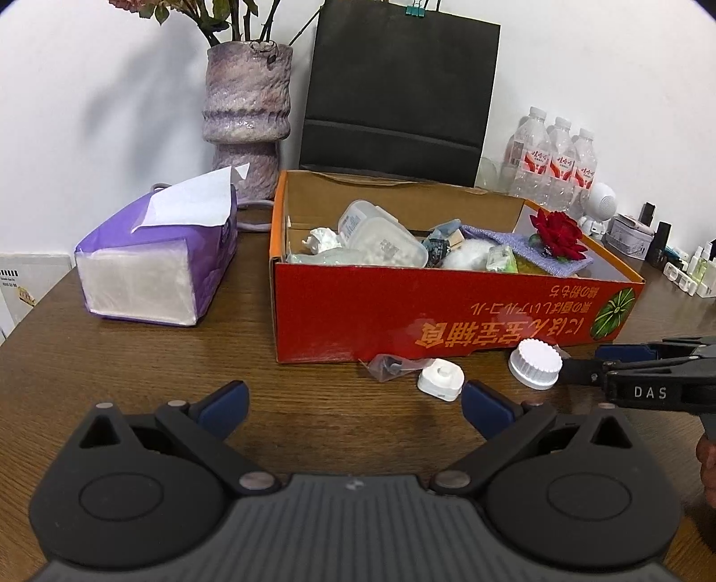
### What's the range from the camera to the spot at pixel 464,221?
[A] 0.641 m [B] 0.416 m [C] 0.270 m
[B]

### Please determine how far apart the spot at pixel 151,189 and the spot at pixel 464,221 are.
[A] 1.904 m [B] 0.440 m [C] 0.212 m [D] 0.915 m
[B]

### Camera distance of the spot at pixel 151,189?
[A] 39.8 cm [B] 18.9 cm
[A]

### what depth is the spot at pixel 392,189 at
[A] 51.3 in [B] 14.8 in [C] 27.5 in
[B]

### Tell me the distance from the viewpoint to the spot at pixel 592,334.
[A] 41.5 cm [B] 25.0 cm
[B]

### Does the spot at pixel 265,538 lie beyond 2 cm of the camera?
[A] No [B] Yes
[B]

